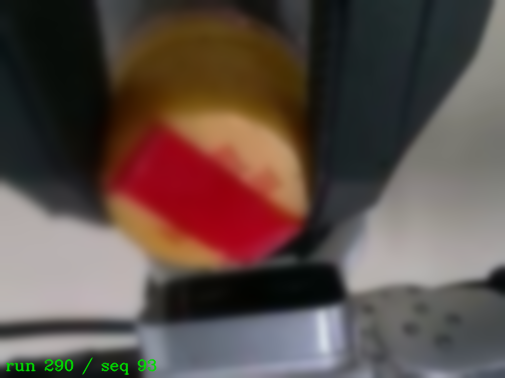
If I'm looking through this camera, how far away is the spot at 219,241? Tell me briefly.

Roughly 3.7 inches.

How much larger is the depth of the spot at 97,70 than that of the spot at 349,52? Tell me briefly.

Roughly 1.0 inches.

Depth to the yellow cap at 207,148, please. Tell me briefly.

That's 3.3 inches.

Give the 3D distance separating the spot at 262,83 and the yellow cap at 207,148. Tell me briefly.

Best guess: 0.4 inches.

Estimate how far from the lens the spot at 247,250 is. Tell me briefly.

The camera is 3.8 inches from the spot at 247,250.

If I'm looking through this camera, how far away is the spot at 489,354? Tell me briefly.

Looks like 8.6 inches.

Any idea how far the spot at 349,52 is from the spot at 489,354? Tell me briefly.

About 7.1 inches.

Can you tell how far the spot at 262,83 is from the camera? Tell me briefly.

Approximately 3.4 inches.

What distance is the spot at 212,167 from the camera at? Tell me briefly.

I'd say 3.4 inches.

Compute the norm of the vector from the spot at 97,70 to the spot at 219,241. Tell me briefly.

Around 1.1 inches.

